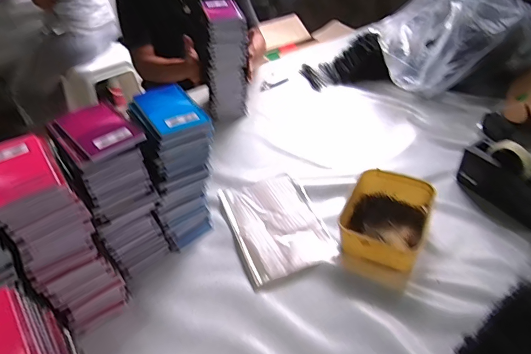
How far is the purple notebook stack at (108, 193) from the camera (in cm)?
67.9
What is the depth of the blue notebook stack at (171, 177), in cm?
73.5
